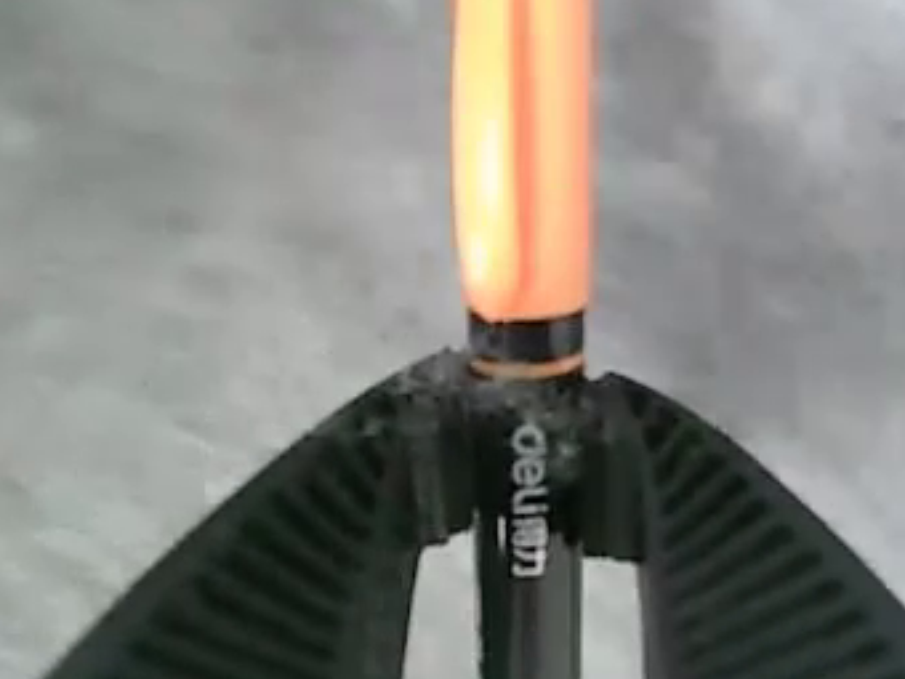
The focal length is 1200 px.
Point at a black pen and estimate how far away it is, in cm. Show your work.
Location: (525, 73)
Opposite edges: (469, 342), (584, 342)
Span in pixels = 584 - 469 = 115 px
Actual span: about 1.1 cm
Distance = focal length * actual span / span in pixels = 1200 * 1.1 / 115 = 11.5 cm
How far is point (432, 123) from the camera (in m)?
0.138
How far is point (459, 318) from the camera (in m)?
0.146
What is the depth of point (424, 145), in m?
0.139
